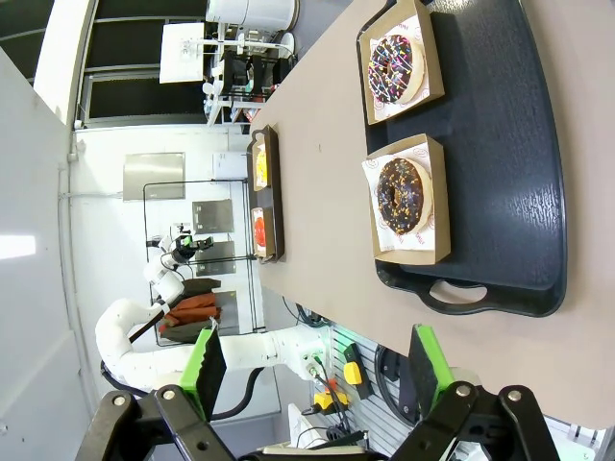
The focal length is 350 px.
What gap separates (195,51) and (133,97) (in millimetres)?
1643

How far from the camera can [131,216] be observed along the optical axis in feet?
13.02

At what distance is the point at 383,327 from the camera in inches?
20.98

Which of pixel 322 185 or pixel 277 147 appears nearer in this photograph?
pixel 322 185

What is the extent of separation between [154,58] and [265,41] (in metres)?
1.84

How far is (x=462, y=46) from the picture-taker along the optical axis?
1.059 ft

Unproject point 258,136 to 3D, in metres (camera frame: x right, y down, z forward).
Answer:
(-0.155, -0.320, 1.058)

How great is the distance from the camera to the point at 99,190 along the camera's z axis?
380.2 cm

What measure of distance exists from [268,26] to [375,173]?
312.7cm

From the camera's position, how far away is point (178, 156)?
418.2 centimetres

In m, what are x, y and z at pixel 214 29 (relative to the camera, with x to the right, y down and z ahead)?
(-0.981, -2.196, 3.112)

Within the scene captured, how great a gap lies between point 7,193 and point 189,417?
10.552 feet

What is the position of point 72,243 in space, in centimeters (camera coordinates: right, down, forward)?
(-294.6, 6.0, 367.0)

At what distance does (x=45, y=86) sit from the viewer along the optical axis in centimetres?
313.4

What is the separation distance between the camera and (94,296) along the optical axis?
3781 mm

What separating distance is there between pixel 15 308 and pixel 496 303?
128.16 inches

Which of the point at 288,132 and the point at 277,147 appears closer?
the point at 288,132

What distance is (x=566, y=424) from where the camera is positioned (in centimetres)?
31.5

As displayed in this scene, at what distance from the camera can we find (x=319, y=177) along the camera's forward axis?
70.8 centimetres

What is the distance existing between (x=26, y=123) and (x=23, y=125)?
0.219 ft

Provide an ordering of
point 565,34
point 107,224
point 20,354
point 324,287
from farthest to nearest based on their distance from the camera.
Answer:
point 107,224
point 20,354
point 324,287
point 565,34

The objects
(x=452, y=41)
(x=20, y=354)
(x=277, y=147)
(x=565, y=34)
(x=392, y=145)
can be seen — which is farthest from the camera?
(x=20, y=354)

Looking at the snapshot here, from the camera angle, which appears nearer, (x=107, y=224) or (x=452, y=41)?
(x=452, y=41)
